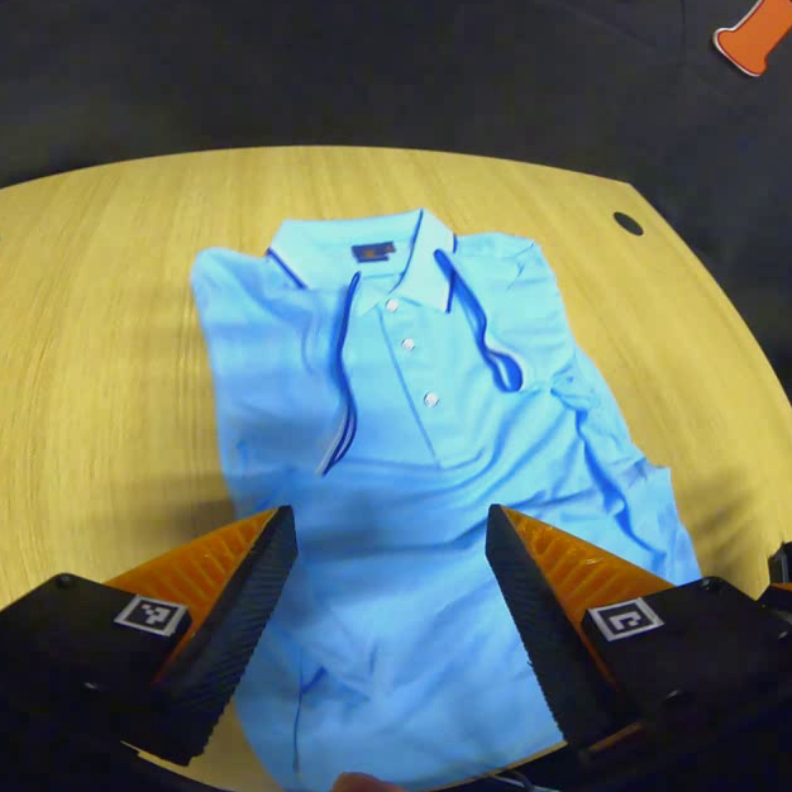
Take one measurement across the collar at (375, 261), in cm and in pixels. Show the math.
Actual size ≈ 13.8 cm
Endpoints: (282, 265), (438, 259)
Size in pixels = sqrt((438 - 282)^2 + (265 - 259)^2) = 156 px
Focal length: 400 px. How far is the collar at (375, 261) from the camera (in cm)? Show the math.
Depth = focal length * actual size / size in pixels = 400 * 13.8 / 156 = 35.4 cm
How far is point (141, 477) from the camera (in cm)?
20.8
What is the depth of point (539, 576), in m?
0.09
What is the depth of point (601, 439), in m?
0.28
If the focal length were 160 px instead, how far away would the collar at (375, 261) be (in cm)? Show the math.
Depth = focal length * actual size / size in pixels = 160 * 13.8 / 156 = 14.2 cm
